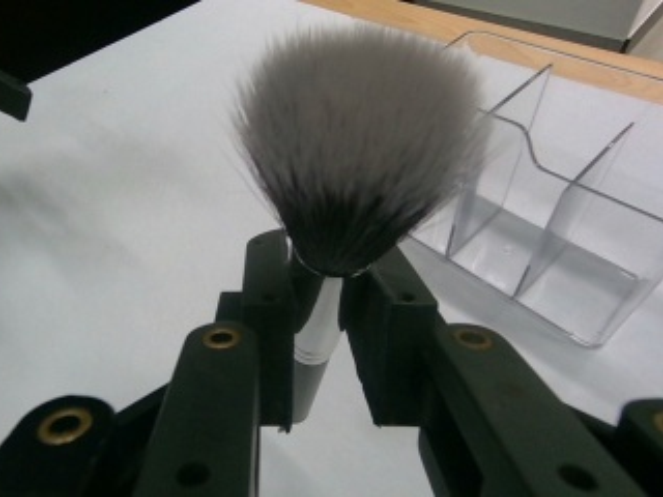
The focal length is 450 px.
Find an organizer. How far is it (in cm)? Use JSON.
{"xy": [581, 214], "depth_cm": 17.6}
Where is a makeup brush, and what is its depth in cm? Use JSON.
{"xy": [384, 129], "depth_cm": 6.6}
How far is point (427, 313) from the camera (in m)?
0.07
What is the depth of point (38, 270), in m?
0.30
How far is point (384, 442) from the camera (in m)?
0.20
